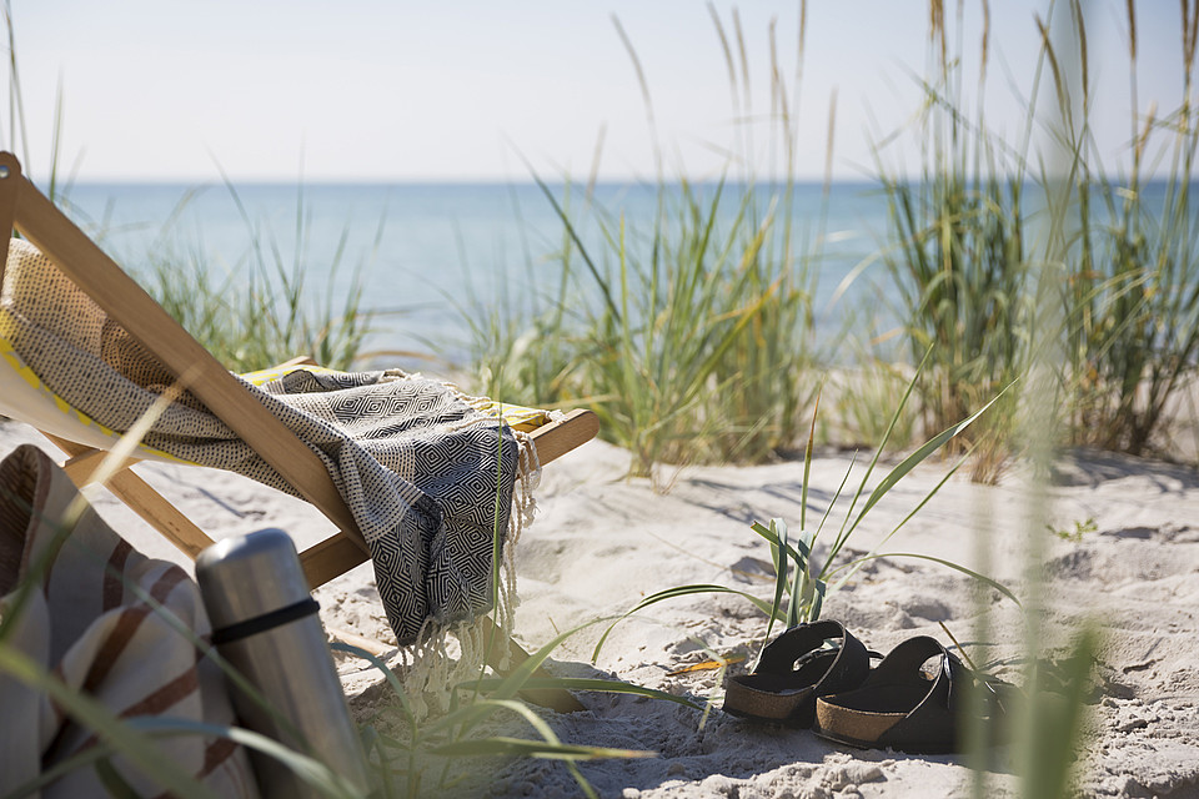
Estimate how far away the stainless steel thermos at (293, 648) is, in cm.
88.6
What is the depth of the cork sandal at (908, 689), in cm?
126.9
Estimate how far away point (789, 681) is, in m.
1.407
